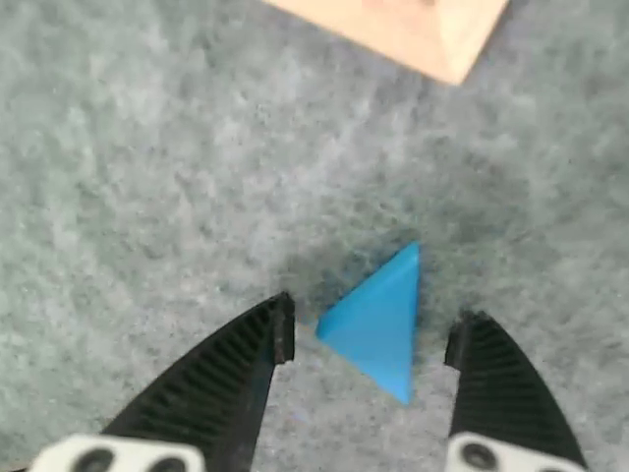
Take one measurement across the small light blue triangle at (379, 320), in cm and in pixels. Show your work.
True size ≈ 2.7 cm
Edges: (319, 317), (416, 323)
Size in the image = √((416 − 319)² + (323 − 317)²) = 97 px
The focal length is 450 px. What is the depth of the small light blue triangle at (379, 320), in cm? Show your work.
Distance = focal length × true size ÷ size in the image = 450 × 2.7 ÷ 97 = 12.5 cm
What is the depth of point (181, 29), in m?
0.093
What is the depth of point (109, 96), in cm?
10.1
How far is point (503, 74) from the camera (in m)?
0.094
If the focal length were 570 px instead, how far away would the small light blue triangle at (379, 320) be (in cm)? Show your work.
Distance = focal length × true size ÷ size in the image = 570 × 2.7 ÷ 97 = 15.9 cm
